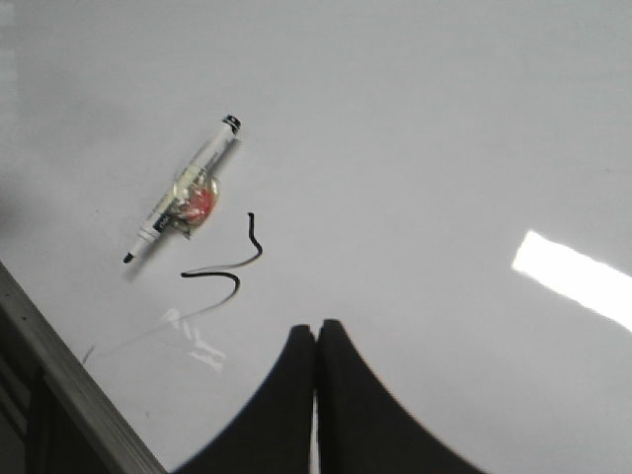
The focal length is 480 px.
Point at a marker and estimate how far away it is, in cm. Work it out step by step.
Pixel: (161, 217)
Opposite edges: (129, 262), (234, 118)
Size in the image = √((234 − 129)² + (262 − 118)²) = 178 px
True size ≈ 13.6 cm
Distance from the camera = focal length × true size ÷ size in the image = 480 × 13.6 ÷ 178 = 36.7 cm
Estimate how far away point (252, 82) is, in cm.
42.2
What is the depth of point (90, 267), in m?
0.377
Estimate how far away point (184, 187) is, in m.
0.361
